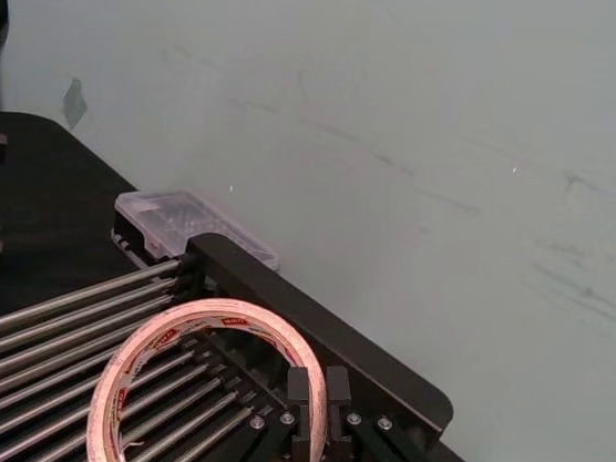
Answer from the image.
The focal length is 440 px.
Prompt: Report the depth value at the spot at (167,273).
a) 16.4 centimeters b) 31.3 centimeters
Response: b) 31.3 centimeters

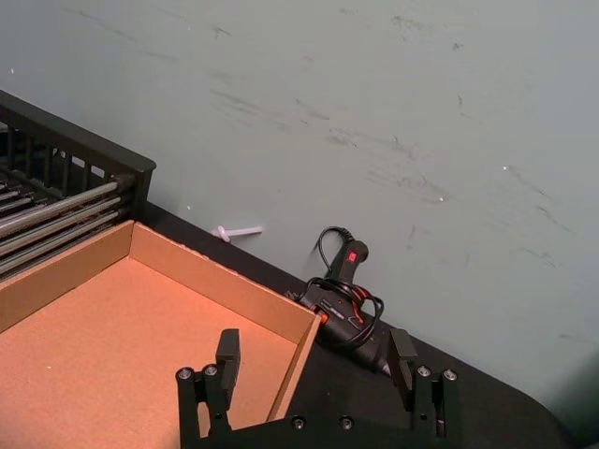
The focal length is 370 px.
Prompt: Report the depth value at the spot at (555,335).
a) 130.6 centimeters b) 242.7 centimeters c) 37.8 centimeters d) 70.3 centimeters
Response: c) 37.8 centimeters

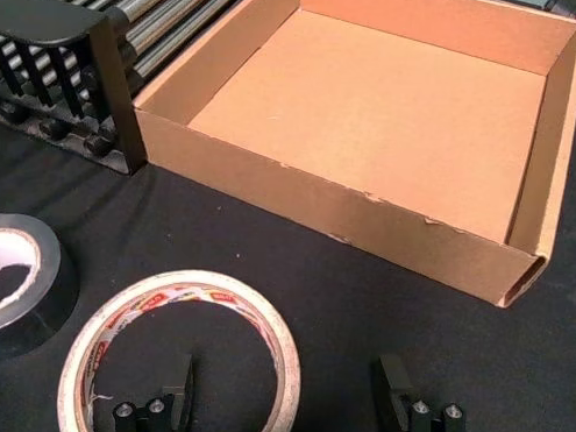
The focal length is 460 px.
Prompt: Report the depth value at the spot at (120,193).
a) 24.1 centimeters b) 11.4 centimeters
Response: a) 24.1 centimeters

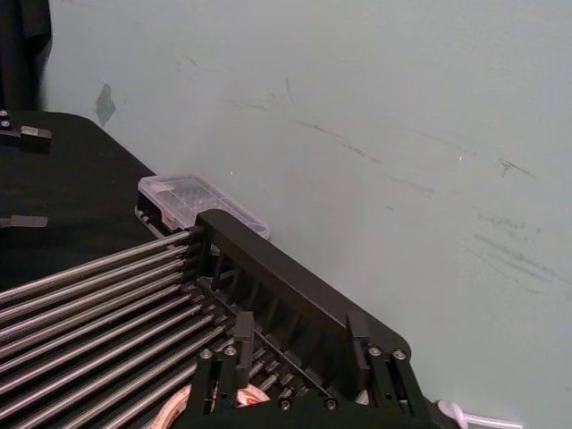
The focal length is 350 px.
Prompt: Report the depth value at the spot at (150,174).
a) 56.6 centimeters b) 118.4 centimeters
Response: a) 56.6 centimeters

